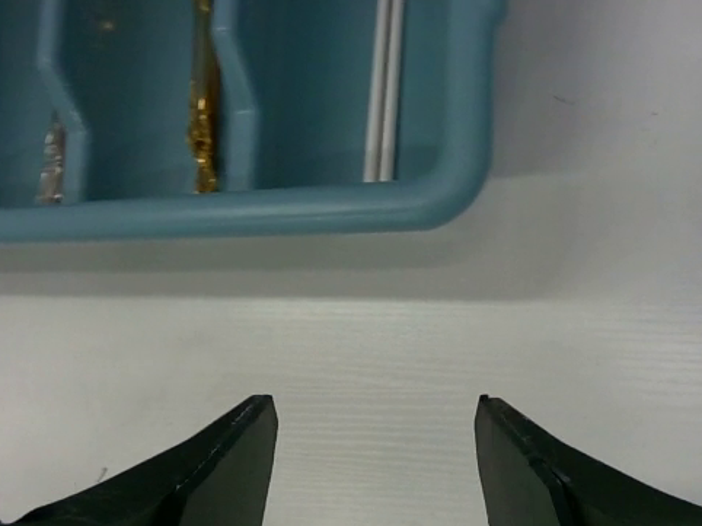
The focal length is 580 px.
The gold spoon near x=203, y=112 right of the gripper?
no
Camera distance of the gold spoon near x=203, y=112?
0.36 metres
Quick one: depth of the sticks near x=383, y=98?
0.33 metres
